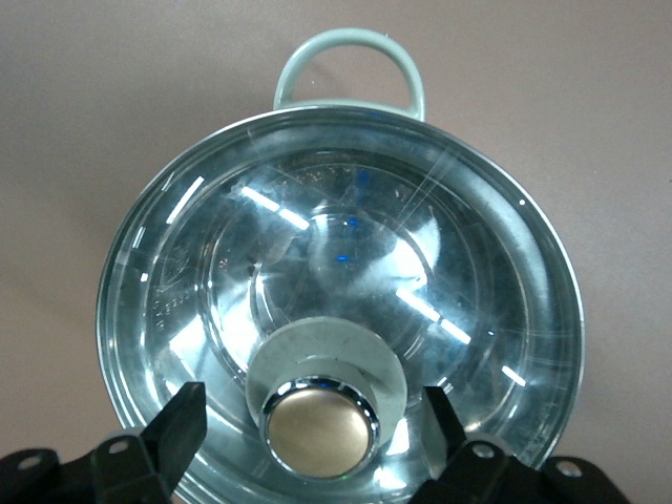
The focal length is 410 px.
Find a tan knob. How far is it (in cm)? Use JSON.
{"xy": [318, 428], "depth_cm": 14.9}
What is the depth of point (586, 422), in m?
0.34
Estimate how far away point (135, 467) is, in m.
0.10
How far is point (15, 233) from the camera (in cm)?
34.1
